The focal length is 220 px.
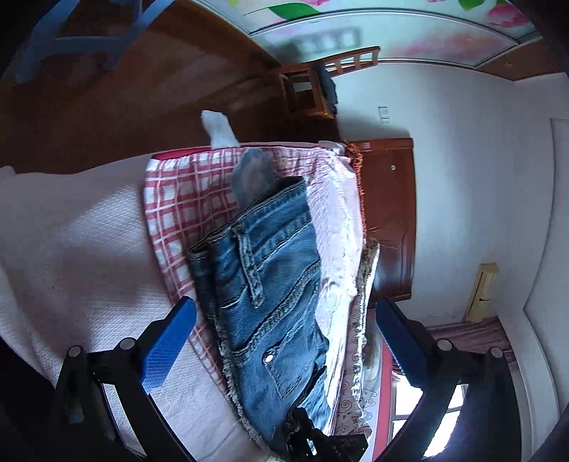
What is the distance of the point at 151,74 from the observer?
49.9 centimetres

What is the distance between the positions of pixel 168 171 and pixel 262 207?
86mm

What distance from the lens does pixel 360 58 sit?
3.290 ft

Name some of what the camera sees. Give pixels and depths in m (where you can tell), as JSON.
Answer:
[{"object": "wooden headboard", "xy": [391, 213], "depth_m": 1.881}, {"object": "wooden chair", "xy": [313, 89], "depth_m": 1.060}, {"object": "white towel-like cover", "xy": [71, 256]}, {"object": "window", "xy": [441, 431]}]

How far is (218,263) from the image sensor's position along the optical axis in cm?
13.8

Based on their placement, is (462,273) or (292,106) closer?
(292,106)

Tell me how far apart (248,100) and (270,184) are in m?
1.204

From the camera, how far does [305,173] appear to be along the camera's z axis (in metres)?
0.371

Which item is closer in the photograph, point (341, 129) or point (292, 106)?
point (292, 106)

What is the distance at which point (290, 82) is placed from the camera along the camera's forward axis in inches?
50.45

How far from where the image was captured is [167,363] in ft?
0.226

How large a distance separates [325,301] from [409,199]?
1759 millimetres

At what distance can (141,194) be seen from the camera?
0.096 meters

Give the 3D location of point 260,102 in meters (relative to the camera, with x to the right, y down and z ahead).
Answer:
(-0.161, -0.917, 1.267)

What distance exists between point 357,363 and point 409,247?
147.2cm

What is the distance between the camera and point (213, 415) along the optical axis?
130 mm

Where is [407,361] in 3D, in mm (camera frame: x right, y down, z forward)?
(49, 49, 67)

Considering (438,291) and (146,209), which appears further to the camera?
(438,291)
